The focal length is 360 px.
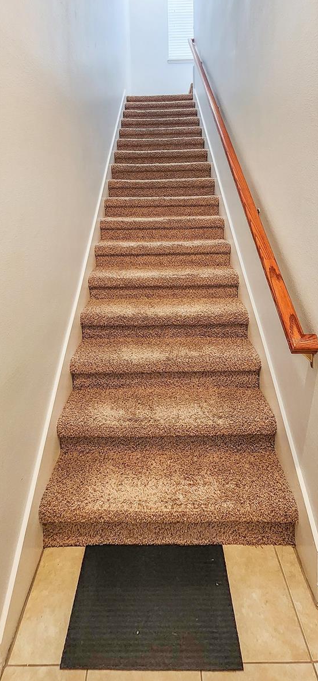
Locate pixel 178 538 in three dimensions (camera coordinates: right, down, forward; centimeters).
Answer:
(7, 71, 129)

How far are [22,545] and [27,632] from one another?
0.23 m

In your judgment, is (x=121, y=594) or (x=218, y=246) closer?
(x=121, y=594)

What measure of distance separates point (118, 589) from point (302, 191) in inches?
56.4

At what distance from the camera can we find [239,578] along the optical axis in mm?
1180

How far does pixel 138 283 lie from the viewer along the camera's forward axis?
2.15m

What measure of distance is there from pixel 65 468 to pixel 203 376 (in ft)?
2.43

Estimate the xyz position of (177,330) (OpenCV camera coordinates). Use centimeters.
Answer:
(10, -6, 195)

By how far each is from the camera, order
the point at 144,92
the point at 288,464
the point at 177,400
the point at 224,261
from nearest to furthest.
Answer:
the point at 288,464 → the point at 177,400 → the point at 224,261 → the point at 144,92

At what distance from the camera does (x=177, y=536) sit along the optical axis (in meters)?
1.30

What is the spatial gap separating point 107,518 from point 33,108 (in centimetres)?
147

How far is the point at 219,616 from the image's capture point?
1.08 metres

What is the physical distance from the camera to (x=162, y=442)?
1533mm

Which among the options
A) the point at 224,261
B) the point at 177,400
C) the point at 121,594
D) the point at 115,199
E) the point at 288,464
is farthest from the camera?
the point at 115,199

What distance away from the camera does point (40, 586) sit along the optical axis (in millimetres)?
1172

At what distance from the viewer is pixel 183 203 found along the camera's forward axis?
275 centimetres

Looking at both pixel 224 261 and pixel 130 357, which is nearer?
pixel 130 357

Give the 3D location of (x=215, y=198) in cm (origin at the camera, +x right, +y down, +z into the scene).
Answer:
(42, -107, 273)

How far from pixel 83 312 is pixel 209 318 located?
2.22ft

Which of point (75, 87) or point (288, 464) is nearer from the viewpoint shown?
point (288, 464)

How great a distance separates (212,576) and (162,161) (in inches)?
125

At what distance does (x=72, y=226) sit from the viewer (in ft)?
6.04

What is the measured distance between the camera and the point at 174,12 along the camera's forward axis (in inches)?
195
